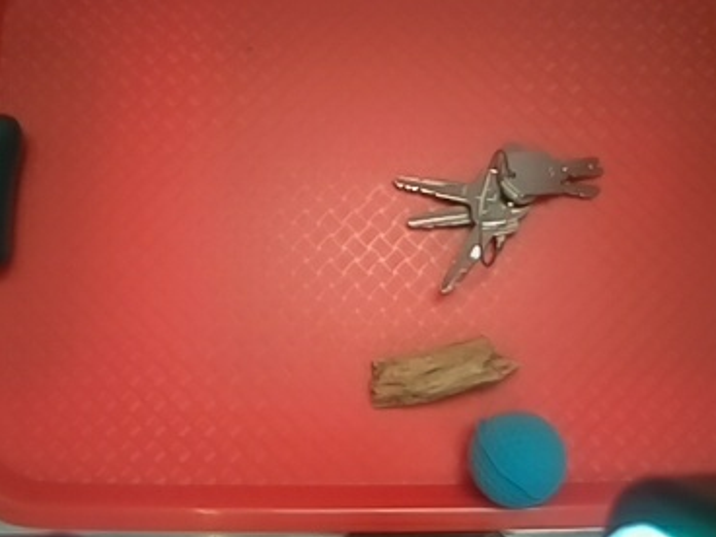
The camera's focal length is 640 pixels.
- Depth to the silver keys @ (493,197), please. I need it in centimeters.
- 29.9 centimeters.
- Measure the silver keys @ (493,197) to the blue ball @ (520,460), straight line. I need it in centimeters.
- 12.2 centimeters.
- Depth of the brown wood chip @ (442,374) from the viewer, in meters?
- 0.288 meters.
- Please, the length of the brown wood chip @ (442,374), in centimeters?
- 6.3 centimeters.
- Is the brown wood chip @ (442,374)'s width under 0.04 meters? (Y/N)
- Y.
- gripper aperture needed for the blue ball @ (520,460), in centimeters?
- 4.0 centimeters.
